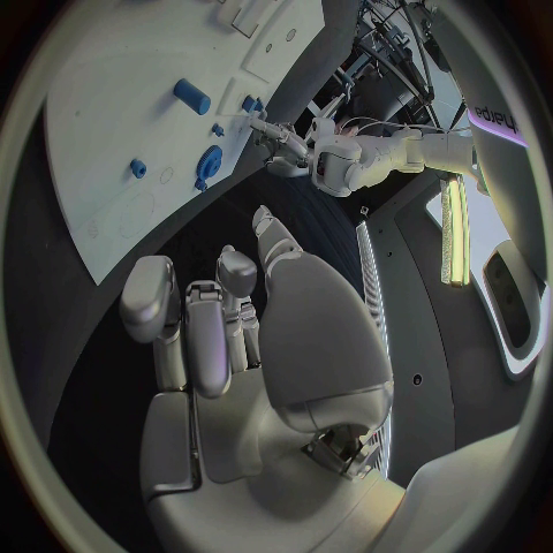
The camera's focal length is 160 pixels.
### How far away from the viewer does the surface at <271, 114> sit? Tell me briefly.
That's 34cm.

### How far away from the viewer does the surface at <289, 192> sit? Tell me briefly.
That's 139cm.

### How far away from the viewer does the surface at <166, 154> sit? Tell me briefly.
That's 15cm.

